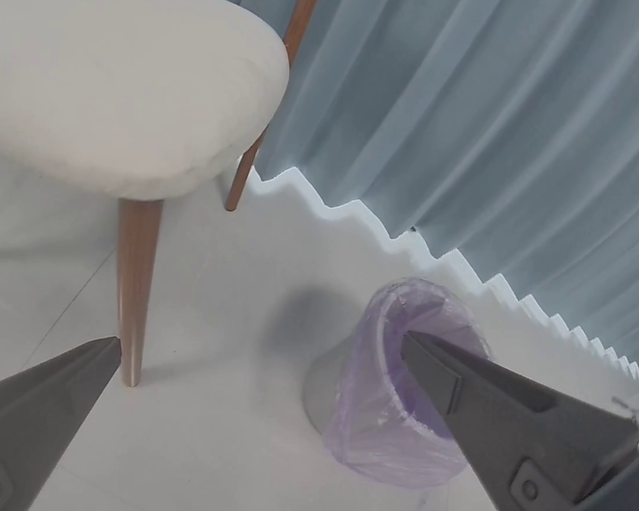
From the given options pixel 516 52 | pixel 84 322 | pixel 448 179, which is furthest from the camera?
pixel 448 179

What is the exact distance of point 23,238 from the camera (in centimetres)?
38.7

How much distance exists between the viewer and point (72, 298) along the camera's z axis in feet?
1.324

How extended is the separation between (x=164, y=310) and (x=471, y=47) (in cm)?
80.3

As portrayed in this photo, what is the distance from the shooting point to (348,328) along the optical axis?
659 millimetres

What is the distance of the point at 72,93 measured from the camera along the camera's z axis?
0.101 m

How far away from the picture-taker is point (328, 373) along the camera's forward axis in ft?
1.885

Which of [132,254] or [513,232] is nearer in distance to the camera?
[132,254]

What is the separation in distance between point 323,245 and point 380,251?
180 millimetres

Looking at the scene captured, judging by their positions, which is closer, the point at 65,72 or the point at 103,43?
the point at 65,72

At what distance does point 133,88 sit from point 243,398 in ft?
1.579

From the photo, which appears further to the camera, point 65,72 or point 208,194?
point 208,194

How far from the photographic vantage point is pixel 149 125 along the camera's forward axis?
115mm

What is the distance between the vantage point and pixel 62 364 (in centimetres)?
6.2

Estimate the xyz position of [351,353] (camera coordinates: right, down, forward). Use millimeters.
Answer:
(41, 123, 388)

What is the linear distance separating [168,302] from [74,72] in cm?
44.7

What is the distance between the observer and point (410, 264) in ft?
2.868

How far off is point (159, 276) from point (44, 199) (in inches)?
11.41

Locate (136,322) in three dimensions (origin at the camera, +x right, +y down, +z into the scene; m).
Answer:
(-0.169, 0.071, 0.258)

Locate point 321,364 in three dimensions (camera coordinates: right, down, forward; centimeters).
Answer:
(0.8, 20.7, 57.9)

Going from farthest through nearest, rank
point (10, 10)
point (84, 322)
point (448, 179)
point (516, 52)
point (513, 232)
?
point (513, 232) > point (448, 179) > point (516, 52) > point (84, 322) > point (10, 10)

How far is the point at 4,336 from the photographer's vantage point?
312 mm

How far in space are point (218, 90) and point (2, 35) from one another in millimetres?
154
